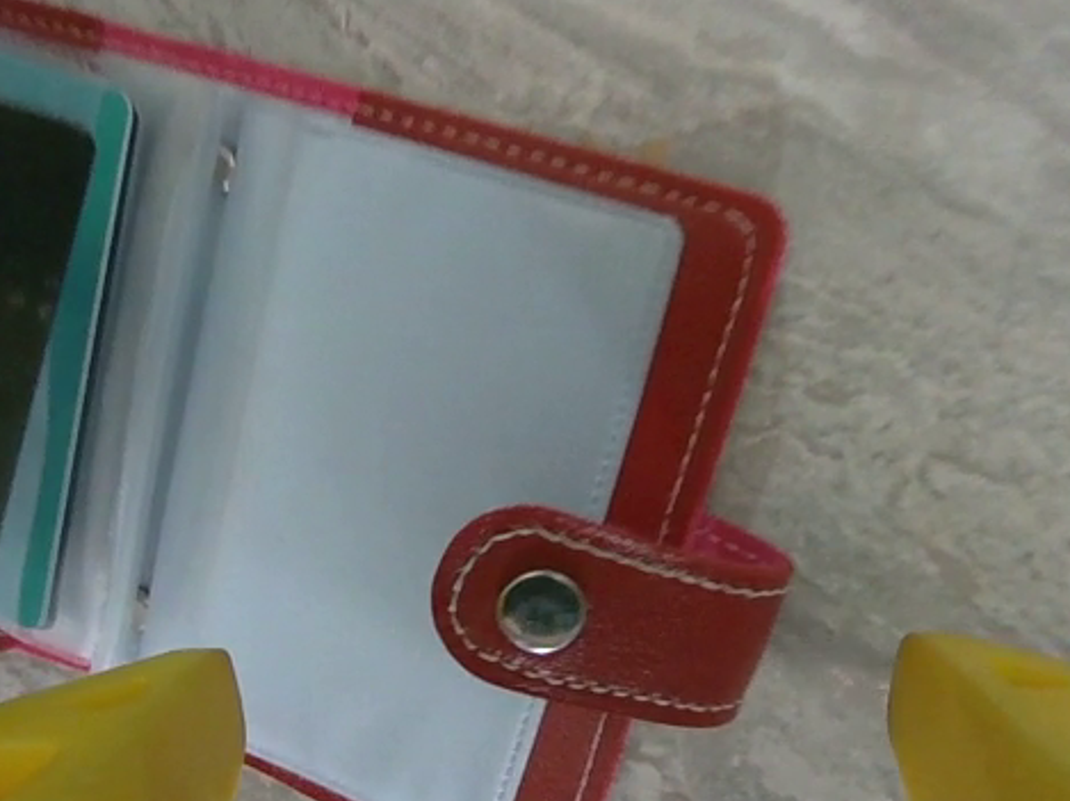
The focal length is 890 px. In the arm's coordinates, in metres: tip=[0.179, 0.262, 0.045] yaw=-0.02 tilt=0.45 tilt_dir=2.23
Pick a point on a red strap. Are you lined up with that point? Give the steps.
Red strap: at (671, 642)
Where the gripper would land: (580, 660)
Offset right in the image ≈ 0.009 m
Offset up in the image ≈ 0.001 m
Image right, in the arm's axes = (cos(yaw), sin(yaw)) = (cos(-0.02), sin(-0.02)) = (1.000, -0.020)
Image up, in the arm's axes = (-sin(yaw), cos(yaw)) = (0.020, 1.000)
Move = offset right × image right + offset up × image up = 0.009 × (1.000, -0.020) + 0.001 × (0.020, 1.000) = (0.009, 0.001) m
New position = tip + move = (0.179, 0.262) + (0.009, 0.001) = (0.188, 0.263) m
Distance to move = √(0.009² + 0.001²) = 0.009 m
Lined up (within 0.02 m)? 0.009 < 0.02, so yes
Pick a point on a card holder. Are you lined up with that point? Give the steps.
Card holder: at (427, 352)
Where the gripper would land: (580, 660)
Offset right in the image ≈ -0.028 m
Offset up in the image ≈ 0.032 m
Image right, in the arm's axes = (cos(yaw), sin(yaw)) = (cos(-0.02), sin(-0.02)) = (1.000, -0.020)
Image up, in the arm's axes = (-sin(yaw), cos(yaw)) = (0.020, 1.000)
Move = offset right × image right + offset up × image up = -0.028 × (1.000, -0.020) + 0.032 × (0.020, 1.000) = (-0.027, 0.033) m
New position = tip + move = (0.179, 0.262) + (-0.027, 0.033) = (0.152, 0.295) m
Distance to move = √((-0.027)² + 0.033²) = 0.043 m
Lined up (within 0.02 m)? 0.043 ≥ 0.02, so no
